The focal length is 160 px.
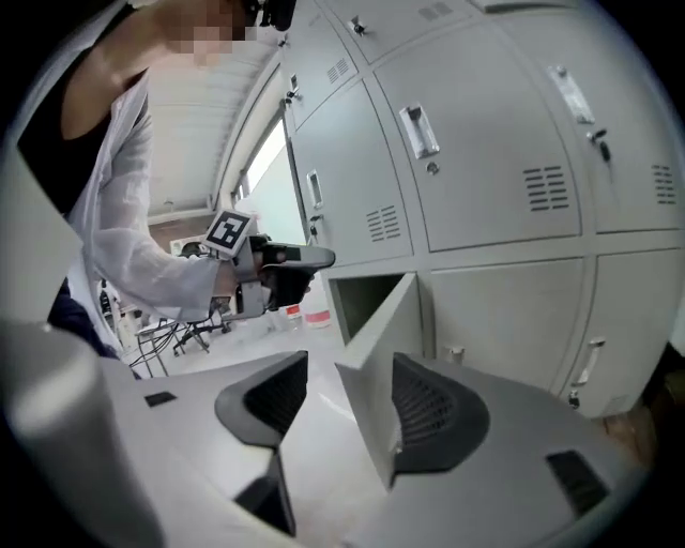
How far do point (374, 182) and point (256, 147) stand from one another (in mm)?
2426

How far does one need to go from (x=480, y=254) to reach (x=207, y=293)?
41.4cm

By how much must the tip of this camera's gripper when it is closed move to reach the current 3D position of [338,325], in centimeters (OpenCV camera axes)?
(-2.1, 10.7, 38.7)

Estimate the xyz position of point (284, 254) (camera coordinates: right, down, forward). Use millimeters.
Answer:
(-91, -30, 221)

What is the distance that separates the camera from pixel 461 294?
9.72 inches

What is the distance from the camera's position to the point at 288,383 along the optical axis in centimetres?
6.8

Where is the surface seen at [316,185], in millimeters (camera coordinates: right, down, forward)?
(-87, -245, 408)

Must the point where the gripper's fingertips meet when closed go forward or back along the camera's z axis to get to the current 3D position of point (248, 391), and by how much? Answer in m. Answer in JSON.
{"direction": "back", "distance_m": 0.063}

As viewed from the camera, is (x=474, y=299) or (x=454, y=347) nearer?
(x=474, y=299)

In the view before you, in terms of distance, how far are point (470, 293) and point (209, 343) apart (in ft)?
7.629

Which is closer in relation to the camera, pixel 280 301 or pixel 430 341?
pixel 280 301

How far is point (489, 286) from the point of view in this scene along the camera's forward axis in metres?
0.214

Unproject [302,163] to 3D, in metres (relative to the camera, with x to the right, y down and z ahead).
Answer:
(-0.137, -0.338, 0.424)

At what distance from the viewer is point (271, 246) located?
0.714ft

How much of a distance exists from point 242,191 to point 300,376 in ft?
11.331

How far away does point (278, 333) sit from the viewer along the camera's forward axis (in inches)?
53.56

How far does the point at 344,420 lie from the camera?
13.93 inches

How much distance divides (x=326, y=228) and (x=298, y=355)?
1.238 feet

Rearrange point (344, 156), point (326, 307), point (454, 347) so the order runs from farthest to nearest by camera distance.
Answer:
point (326, 307) > point (344, 156) > point (454, 347)

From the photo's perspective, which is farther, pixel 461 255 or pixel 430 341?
pixel 430 341

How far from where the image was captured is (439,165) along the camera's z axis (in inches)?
8.55

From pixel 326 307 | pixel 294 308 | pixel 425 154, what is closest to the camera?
pixel 425 154

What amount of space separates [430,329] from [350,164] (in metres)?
0.395

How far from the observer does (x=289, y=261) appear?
8.86 inches

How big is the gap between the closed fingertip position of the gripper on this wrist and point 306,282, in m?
0.179

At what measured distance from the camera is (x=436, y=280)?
0.272 m

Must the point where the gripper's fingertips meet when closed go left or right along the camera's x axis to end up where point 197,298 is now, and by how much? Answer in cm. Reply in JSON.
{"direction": "left", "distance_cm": 20.7}
